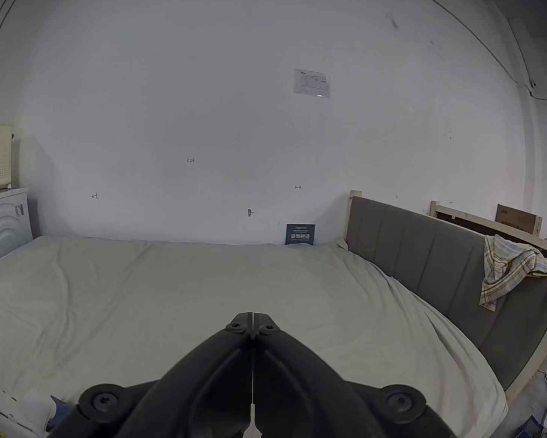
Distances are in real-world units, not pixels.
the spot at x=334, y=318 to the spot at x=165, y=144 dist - 115 cm
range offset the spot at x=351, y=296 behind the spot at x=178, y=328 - 21 cm
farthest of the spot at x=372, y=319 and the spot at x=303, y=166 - the spot at x=303, y=166
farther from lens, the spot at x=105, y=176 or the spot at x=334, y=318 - the spot at x=105, y=176
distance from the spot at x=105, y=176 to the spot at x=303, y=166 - 118 cm
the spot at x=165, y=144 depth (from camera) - 103 cm
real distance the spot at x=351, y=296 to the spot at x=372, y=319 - 13 cm
